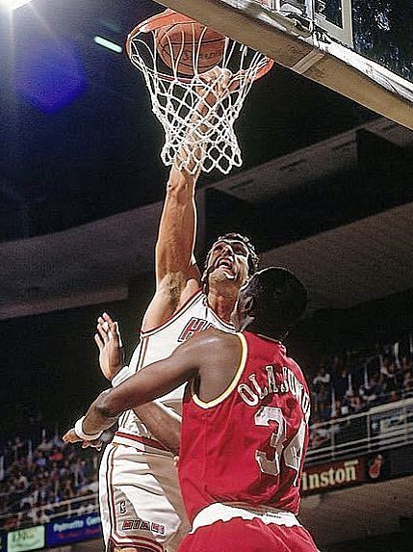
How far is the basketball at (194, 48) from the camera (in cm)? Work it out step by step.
Edge pixels: (154, 44), (225, 44)
Actual size: about 33.7 cm
Size in pixels = 225 - 154 = 71 px
Focal length: about 1150 px
Depth = focal length * actual size / size in pixels = 1150 * 33.7 / 71 = 545.8 cm
